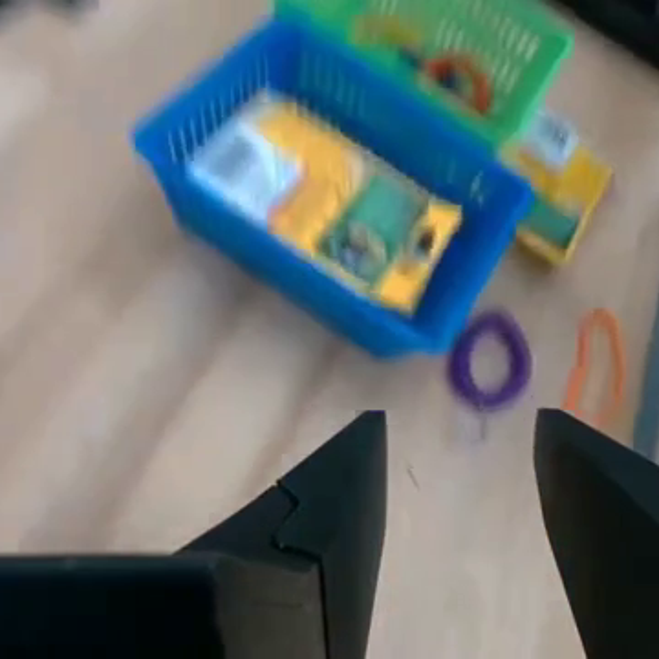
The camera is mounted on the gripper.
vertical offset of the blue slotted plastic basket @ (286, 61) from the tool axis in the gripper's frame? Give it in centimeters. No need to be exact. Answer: up: 8 cm
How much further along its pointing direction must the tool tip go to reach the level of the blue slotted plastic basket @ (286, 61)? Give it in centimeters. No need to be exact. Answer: 23 cm
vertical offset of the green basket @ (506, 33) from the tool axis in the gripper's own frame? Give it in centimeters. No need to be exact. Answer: up: 10 cm
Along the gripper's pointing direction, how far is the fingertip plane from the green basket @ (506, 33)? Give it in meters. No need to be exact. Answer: 0.31 m
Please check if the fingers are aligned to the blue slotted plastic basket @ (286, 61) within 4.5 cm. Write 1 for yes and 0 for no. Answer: 0
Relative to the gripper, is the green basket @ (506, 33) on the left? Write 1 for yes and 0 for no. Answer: 0
